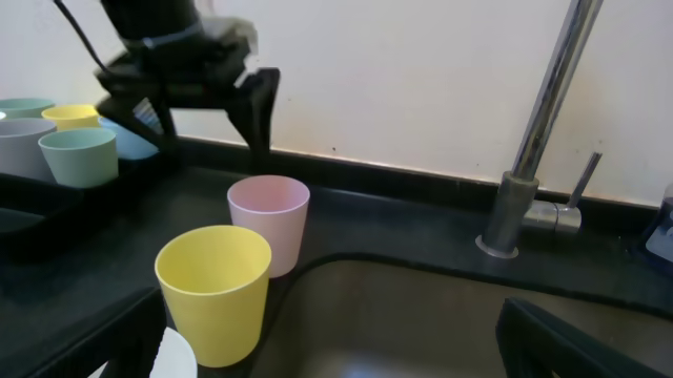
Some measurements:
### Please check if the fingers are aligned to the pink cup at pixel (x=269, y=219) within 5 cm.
nope

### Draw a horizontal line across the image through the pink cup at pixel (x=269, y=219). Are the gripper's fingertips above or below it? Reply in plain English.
The gripper's fingertips appear below the pink cup at pixel (x=269, y=219) in the image.

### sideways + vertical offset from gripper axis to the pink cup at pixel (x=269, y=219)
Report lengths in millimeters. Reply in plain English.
The sideways and vertical offset from the gripper's axis to the pink cup at pixel (x=269, y=219) is 59 mm to the left and 88 mm down.

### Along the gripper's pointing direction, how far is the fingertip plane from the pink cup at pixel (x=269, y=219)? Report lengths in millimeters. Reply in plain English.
Ignoring sideways offset, the pink cup at pixel (x=269, y=219) is ahead of the fingertips along the tool axis by 175 mm.

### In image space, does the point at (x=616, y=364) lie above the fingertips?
Nope.

